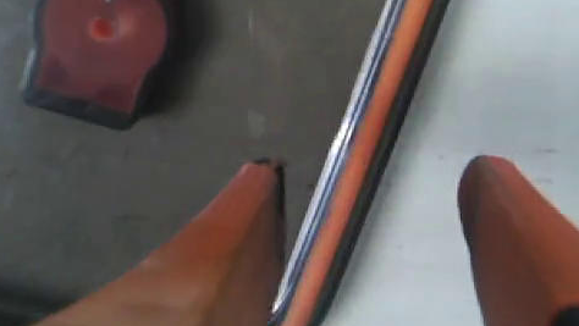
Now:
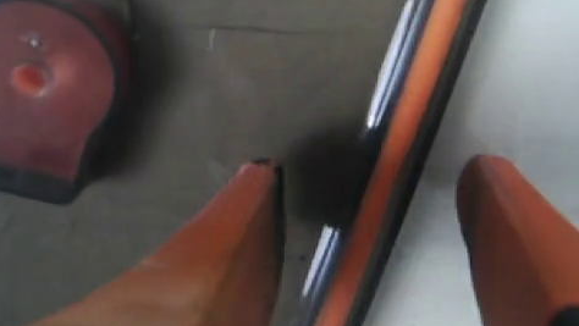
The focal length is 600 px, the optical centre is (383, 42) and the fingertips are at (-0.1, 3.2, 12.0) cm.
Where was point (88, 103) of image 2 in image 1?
[145, 49]
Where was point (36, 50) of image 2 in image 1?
[108, 5]
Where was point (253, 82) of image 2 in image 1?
[276, 37]
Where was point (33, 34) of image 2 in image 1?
out of view
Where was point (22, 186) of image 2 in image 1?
[91, 114]
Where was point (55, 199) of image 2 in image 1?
[117, 126]
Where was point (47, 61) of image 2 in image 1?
[115, 15]
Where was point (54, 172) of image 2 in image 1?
[116, 107]
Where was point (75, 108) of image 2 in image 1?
[136, 52]
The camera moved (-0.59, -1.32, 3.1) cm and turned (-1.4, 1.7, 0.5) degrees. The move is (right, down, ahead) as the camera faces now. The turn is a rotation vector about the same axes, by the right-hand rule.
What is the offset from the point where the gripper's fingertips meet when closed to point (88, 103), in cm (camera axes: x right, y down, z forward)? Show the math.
In image 1: (145, 49)
Lens distortion: small
Without the rotation = (145, 49) rotated by (1.4, -1.7, -0.5) degrees = (124, 37)
Shift in y = 37 - 103 = -66 px
Pixels from centre = 37 - 42 = -5 px
Depth = (focal length * move down - pixels from centre * move ahead) / shift = (600 * (-1.32) - (-5) * 3.1) / (-66) = (-792 - (-15.5)) / (-66) = -776.5 / (-66) = 11.8 cm
Right of the camera = (x - centre x) * depth / focal length = (88 - 383) * 11.8 / 600 = -5.8 cm
Down from the camera = (y - centre y) * depth / focal length = (103 - 42) * 11.8 / 600 = 1.2 cm
From the fingertips = (right, down, depth) - fingertips = (-5.8, 1.2, 11.8) - (-0.1, 3.2, 12.0) = (-5.7, -2.0, -0.2) cm
Between the fingers? no
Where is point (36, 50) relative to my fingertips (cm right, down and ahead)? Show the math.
In image 1: (108, 5)
Lens distortion: small
Without the rotation = (108, 5) rotated by (1.4, -1.7, -0.5) degrees = (85, -8)
Shift in y = -8 - 50 = -58 px
Pixels from centre = -8 - 42 = -50 px
Depth = (focal length * move down - pixels from centre * move ahead) / shift = (600 * (-1.32) - (-50) * 3.1) / (-58) = (-792 - (-155)) / (-58) = -637 / (-58) = 11.0 cm
Right of the camera = (x - centre x) * depth / focal length = (36 - 383) * 11.0 / 600 = -6.4 cm
Down from the camera = (y - centre y) * depth / focal length = (50 - 42) * 11.0 / 600 = 0.1 cm
From the fingertips = (right, down, depth) - fingertips = (-6.4, 0.1, 11.0) - (-0.1, 3.2, 12.0) = (-6.3, -3.1, -1.0) cm
Between the fingers? no
